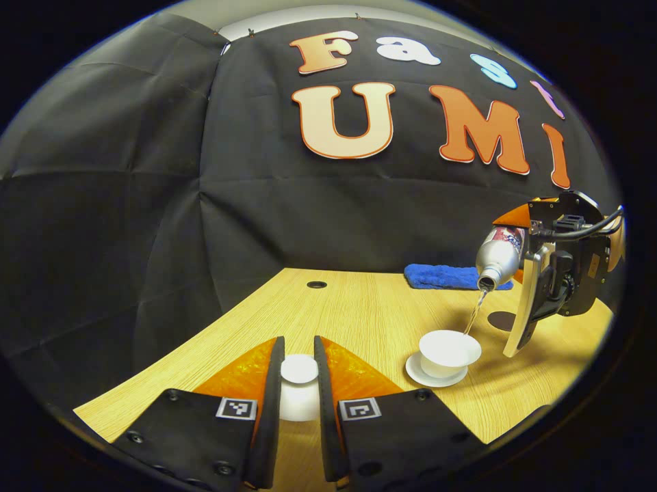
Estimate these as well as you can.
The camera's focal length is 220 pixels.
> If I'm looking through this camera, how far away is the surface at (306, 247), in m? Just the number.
0.683
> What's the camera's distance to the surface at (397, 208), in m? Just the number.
0.613
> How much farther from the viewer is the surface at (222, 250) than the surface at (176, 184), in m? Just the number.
0.178
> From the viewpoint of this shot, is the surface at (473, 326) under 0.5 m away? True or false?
True
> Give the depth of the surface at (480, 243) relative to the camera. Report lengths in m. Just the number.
0.575
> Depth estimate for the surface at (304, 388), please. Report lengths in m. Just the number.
0.086
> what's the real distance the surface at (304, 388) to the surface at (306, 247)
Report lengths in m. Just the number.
0.605
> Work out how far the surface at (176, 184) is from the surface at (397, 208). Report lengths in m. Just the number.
0.645
